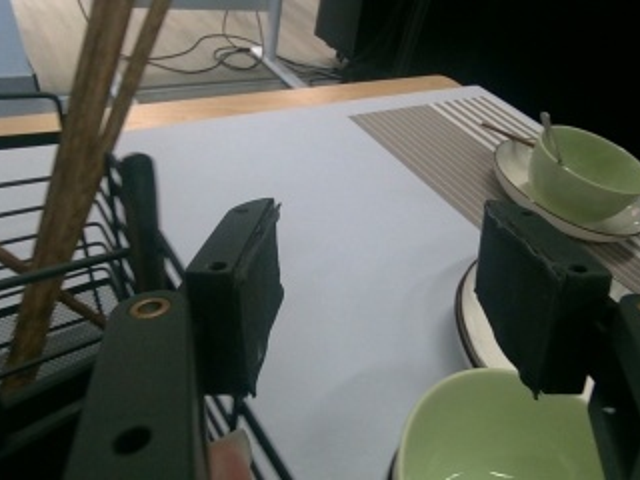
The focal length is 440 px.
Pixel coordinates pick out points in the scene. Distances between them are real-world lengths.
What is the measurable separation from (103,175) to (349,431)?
7.50 inches

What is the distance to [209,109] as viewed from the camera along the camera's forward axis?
536 mm

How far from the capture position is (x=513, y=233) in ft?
0.294

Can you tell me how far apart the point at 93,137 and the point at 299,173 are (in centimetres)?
25.9

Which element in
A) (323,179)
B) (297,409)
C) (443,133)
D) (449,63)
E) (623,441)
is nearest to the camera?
(623,441)

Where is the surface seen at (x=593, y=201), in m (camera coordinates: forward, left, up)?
(0.402, -0.266, 0.038)

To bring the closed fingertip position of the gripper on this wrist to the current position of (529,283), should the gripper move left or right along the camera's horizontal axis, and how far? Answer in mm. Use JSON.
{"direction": "right", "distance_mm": 23}

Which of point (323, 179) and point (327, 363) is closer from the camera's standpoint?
point (327, 363)

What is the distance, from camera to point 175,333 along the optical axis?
0.225 feet

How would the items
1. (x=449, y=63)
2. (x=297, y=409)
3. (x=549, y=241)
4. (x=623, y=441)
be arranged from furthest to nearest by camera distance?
(x=449, y=63) > (x=297, y=409) > (x=549, y=241) > (x=623, y=441)

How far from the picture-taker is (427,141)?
0.539 metres

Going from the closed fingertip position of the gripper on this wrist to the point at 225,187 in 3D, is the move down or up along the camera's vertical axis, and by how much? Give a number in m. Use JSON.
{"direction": "up", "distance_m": 0.050}

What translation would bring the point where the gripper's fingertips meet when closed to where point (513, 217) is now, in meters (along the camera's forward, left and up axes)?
(-0.015, -0.026, 0.007)

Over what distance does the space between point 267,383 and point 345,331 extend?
0.221ft

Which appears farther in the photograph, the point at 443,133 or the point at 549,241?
the point at 443,133

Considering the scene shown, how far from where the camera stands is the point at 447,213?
43.6 centimetres

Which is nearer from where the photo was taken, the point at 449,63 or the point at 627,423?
the point at 627,423

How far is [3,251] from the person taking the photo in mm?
191

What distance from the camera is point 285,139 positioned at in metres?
0.483

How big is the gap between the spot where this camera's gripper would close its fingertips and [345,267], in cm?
24.6

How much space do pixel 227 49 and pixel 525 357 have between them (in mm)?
2437

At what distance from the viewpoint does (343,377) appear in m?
0.282

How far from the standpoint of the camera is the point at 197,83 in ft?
6.294

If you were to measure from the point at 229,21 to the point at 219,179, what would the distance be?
2.468 metres

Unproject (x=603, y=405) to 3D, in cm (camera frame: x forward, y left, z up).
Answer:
(6.9, -4.8, -2.8)

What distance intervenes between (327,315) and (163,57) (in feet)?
6.786

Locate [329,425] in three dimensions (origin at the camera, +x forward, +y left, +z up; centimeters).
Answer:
(25.8, -0.6, -11.0)
